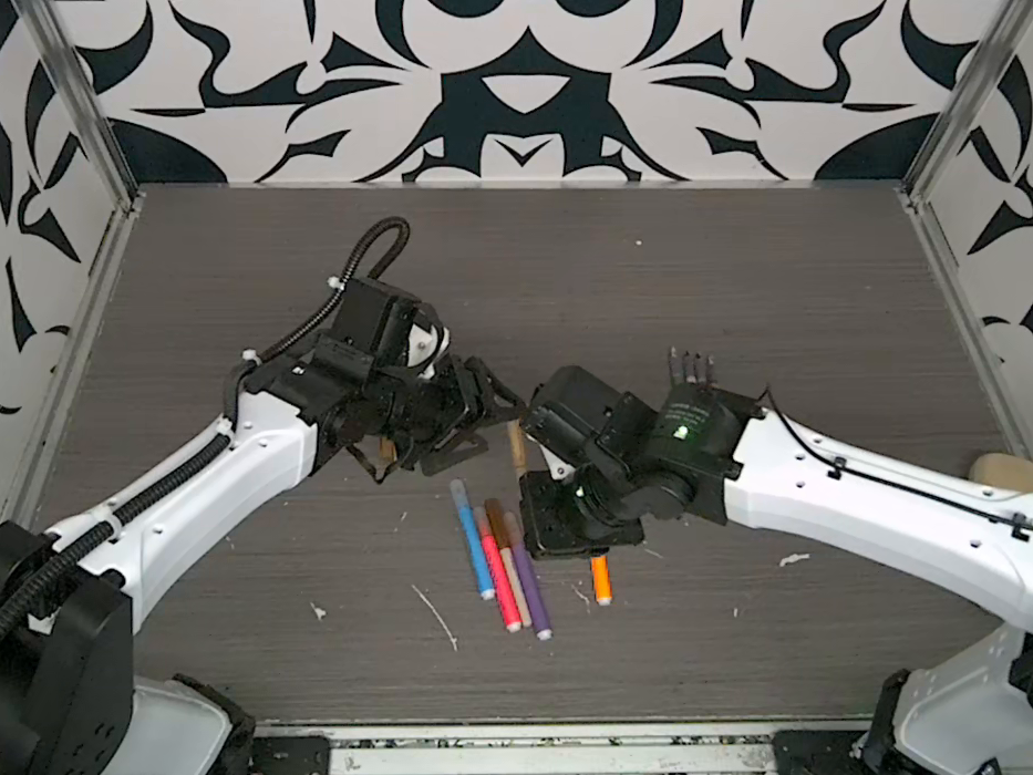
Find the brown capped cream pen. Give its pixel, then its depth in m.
(495, 509), 0.916 m
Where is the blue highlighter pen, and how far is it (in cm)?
(485, 588), 85.7 cm
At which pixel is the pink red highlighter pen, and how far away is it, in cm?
(506, 599), 84.8 cm
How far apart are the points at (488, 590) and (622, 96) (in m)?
0.671
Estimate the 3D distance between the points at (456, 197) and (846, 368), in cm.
58.8
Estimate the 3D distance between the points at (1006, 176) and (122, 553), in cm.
110.0
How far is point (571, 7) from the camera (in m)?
1.066
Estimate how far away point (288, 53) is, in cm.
111.1
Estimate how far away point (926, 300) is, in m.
1.146
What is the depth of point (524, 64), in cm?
113.7
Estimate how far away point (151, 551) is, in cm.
46.5
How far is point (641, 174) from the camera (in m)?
1.275
